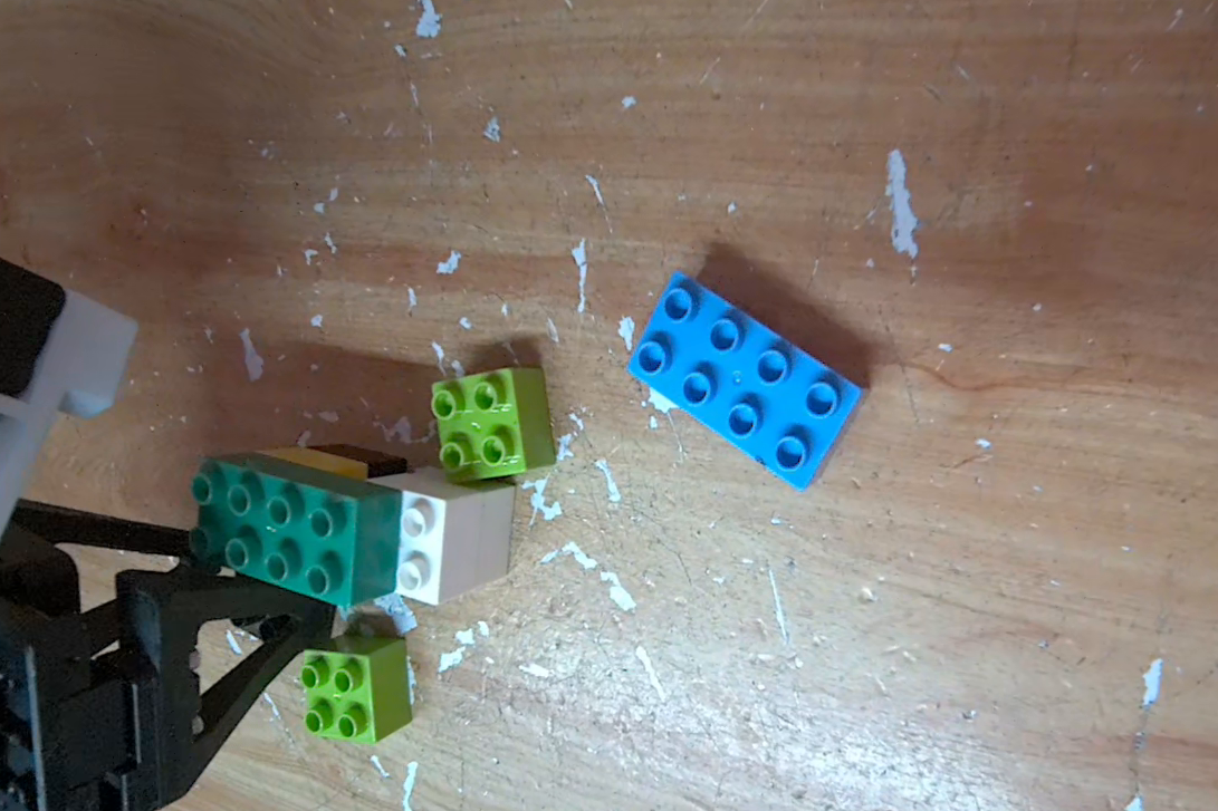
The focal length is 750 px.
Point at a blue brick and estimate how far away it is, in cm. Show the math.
Position in the image: (713, 358)
Edges: (649, 320), (834, 442)
Span in the image = √((834 − 649)² + (442 − 320)²) = 222 px
True span ≈ 6.3 cm
Distance from the camera = focal length × true span ÷ span in the image = 750 × 6.3 ÷ 222 = 21.3 cm
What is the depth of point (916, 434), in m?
0.217
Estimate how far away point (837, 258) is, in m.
0.219
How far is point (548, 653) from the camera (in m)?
0.268
